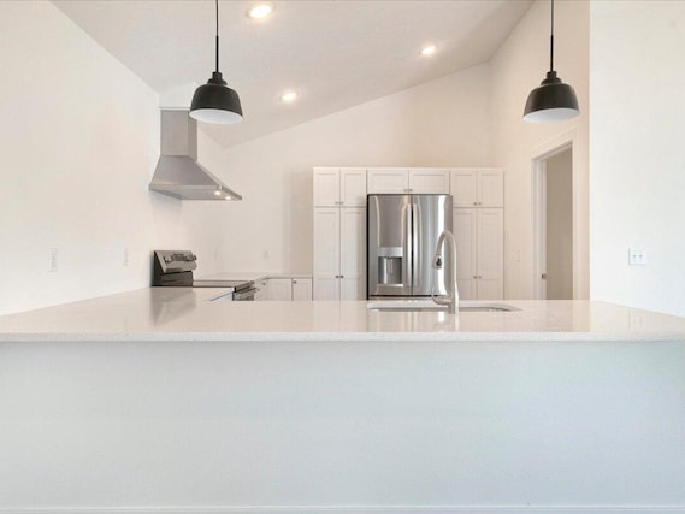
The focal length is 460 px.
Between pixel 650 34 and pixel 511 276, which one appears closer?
pixel 650 34

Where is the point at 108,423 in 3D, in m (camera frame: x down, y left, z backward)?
(0.66, 0.92, -1.82)

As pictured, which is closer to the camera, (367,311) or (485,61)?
(367,311)

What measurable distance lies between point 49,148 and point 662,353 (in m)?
2.85

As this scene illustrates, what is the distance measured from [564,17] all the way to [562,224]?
8.12 feet

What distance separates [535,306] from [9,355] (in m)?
2.28

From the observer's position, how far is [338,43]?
3.67 meters

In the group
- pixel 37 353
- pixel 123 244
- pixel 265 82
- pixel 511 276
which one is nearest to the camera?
pixel 37 353

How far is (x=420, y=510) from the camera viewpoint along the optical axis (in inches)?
74.4

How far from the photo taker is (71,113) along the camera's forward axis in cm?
240

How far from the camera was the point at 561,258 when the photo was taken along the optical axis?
17.2 feet

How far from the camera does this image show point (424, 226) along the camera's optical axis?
4811 millimetres

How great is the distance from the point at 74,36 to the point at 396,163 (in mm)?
3910

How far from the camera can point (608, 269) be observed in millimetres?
3174

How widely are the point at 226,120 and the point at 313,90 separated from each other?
2.44 metres

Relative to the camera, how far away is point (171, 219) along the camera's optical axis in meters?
3.93

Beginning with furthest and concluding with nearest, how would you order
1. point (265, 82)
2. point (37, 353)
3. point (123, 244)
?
point (265, 82)
point (123, 244)
point (37, 353)

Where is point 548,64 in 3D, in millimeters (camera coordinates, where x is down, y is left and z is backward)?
(-1560, -1666, -3780)

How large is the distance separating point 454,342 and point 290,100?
3.53 meters

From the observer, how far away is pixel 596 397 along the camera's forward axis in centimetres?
188

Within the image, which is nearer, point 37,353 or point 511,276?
point 37,353

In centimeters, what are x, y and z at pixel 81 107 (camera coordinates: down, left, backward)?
(-81, 141, -249)

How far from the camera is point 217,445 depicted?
186cm
